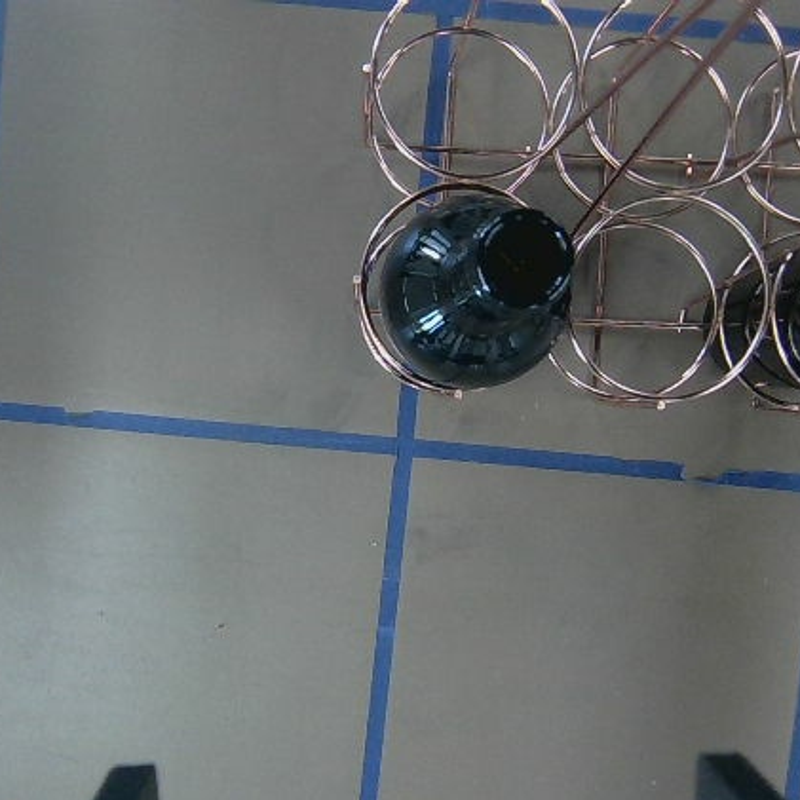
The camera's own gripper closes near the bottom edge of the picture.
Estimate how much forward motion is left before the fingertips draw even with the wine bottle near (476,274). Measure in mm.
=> 81
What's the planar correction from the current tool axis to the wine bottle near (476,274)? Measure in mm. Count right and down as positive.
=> [+19, -100]
